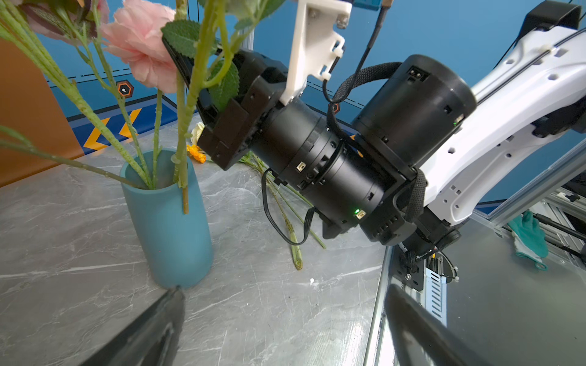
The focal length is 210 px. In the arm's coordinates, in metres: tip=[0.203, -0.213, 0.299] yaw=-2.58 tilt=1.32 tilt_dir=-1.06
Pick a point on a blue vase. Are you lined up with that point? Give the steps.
Blue vase: at (168, 228)
Going straight down, the gripper lands: below the picture
Gap right in the picture ≈ -0.114 m
Gap up in the picture ≈ 0.111 m
Picture right, in the arm's axes = (cos(yaw), sin(yaw)) = (cos(-2.58), sin(-2.58)) = (-0.846, -0.533)
Picture up, in the arm's axes = (-sin(yaw), cos(yaw)) = (0.533, -0.846)
Move = gap right * picture right + gap up * picture up = -0.114 * (-0.846, -0.533) + 0.111 * (0.533, -0.846) = (0.156, -0.033) m
New position = tip + move = (0.203, -0.213) + (0.156, -0.033) = (0.359, -0.246) m
Distance to move = sqrt(0.156^2 + (-0.033)^2) = 0.159 m
Lined up (within 0.02 m)? 0.159 >= 0.02, so no
